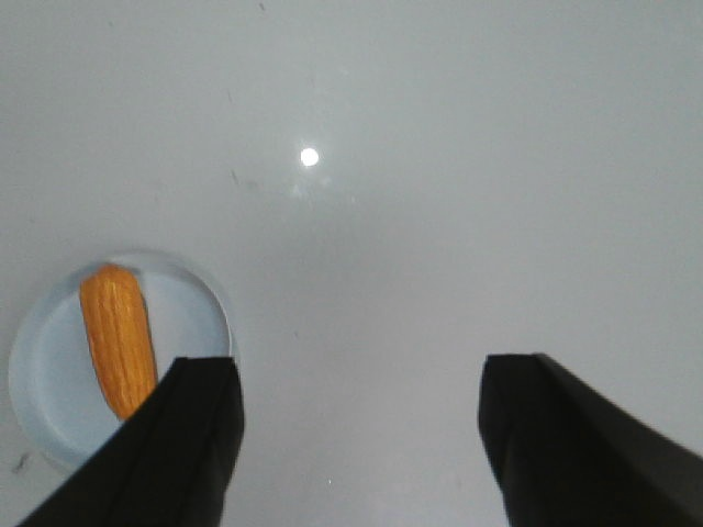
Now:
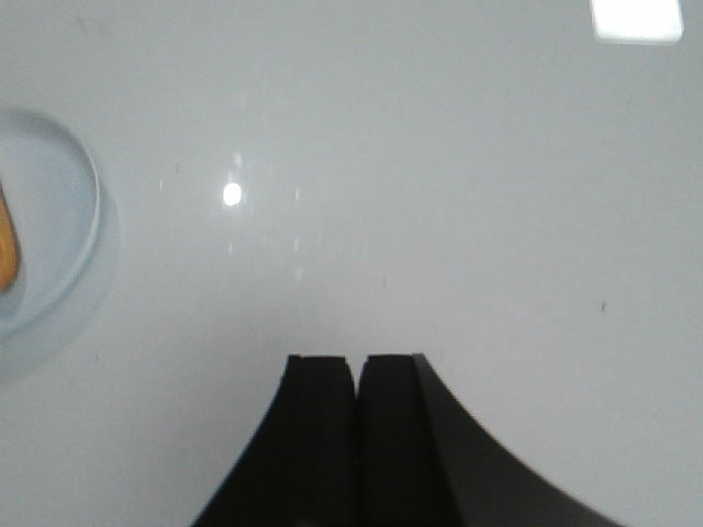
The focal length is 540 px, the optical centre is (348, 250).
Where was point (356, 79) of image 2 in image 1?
[474, 272]
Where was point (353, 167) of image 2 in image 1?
[454, 369]
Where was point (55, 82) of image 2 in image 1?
[204, 216]
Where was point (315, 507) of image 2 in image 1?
on the gripper
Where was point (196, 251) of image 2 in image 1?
[302, 424]
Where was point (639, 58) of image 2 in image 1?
out of view
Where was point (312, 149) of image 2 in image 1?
[420, 341]
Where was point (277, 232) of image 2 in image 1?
[375, 421]
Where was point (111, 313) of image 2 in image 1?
hidden
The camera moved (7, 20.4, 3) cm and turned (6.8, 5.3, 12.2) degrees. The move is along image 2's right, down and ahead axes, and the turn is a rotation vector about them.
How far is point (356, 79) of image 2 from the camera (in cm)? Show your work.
Match in image 1: (474, 272)
Lens distortion: small
Without the rotation = (474, 272) rotated by (-6.8, -5.3, -12.2) degrees = (432, 314)
Disparity in y = 314 − 79 = 235 px
Pixels from centre = 314 − 250 = 64 px
Depth = (focal length × move down − pixels from centre × move ahead) / disparity = (540 × 20.4 − 64 × 3) / 235 = (11016 − 192) / 235 = 10824 / 235 = 46.1 cm
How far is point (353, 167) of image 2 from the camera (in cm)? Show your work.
Match in image 1: (454, 369)
Lens distortion: small
Without the rotation = (454, 369) rotated by (-6.8, -5.3, -12.2) degrees = (436, 415)
Disparity in y = 415 − 167 = 248 px
Pixels from centre = 415 − 250 = 165 px
Depth = (focal length × move down − pixels from centre × move ahead) / disparity = (540 × 20.4 − 165 × 3) / 248 = (11016 − 495) / 248 = 10521 / 248 = 42.4 cm
